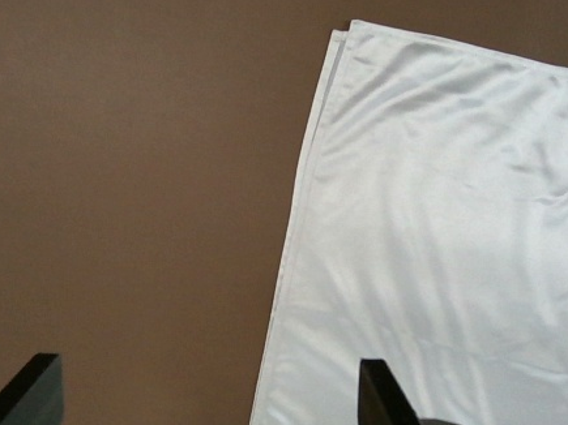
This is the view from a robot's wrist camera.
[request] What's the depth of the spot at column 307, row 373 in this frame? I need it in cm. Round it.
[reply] 62 cm
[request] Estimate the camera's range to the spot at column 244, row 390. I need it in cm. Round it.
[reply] 62 cm
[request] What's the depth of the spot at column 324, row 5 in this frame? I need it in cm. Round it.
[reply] 57 cm
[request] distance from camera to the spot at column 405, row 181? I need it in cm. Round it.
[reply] 60 cm
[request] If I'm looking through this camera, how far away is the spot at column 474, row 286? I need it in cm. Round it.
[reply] 62 cm
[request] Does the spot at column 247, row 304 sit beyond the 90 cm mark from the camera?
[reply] No
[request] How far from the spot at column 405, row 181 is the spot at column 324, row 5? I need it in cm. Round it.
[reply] 22 cm
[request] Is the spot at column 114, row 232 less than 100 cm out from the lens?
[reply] Yes
